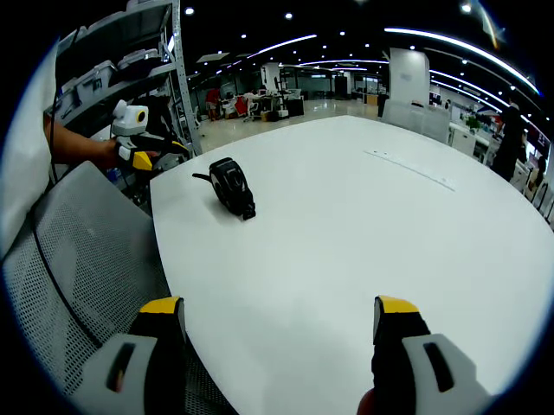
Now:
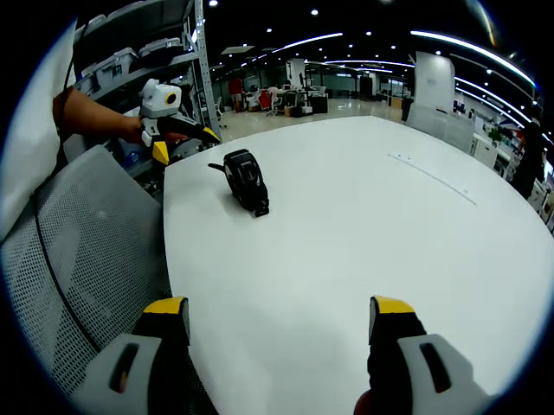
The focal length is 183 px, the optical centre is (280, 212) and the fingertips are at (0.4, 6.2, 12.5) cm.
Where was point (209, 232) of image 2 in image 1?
[200, 237]
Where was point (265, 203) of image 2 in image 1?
[251, 207]
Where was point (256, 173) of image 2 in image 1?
[241, 179]
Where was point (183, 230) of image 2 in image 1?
[176, 238]
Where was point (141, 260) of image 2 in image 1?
[137, 272]
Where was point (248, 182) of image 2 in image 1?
[235, 189]
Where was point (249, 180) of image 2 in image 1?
[236, 186]
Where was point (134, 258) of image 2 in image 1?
[130, 270]
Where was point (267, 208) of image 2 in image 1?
[253, 211]
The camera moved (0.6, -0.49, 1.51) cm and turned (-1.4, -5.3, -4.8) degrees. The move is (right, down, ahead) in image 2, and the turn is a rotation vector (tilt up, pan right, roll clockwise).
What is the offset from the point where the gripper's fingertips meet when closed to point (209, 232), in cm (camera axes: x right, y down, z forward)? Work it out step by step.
In image 1: (200, 237)
Lens distortion: small
Without the rotation = (200, 237) rotated by (1.4, 5.3, 4.8) degrees = (218, 226)
Shift in x = 218 - 209 = 9 px, too small to triangulate
Depth by eye ~ 26.5 cm
Right of the camera ~ -10.9 cm
Down from the camera ~ 3.0 cm
Offset = (right, down, depth) - fingertips = (-10.9, 3.0, 26.5) - (0.4, 6.2, 12.5) = (-11.3, -3.2, 14.0) cm
Between the fingers? no
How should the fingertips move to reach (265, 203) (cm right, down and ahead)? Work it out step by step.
In image 1: (251, 207)
Lens distortion: small
Without the rotation = (251, 207) rotated by (1.4, 5.3, 4.8) degrees = (269, 201)
Shift in x = 269 - 265 = 4 px, too small to triangulate
Depth by eye ~ 28.5 cm
Right of the camera = (x - centre x) * depth / focal length = (265 - 280) * 28.5 / 183 = -2.3 cm
Down from the camera = (y - centre y) * depth / focal length = (203 - 212) * 28.5 / 183 = -1.4 cm
Offset = (right, down, depth) - fingertips = (-2.3, -1.4, 28.5) - (0.4, 6.2, 12.5) = (-2.7, -7.6, 16.0) cm
Between the fingers? no
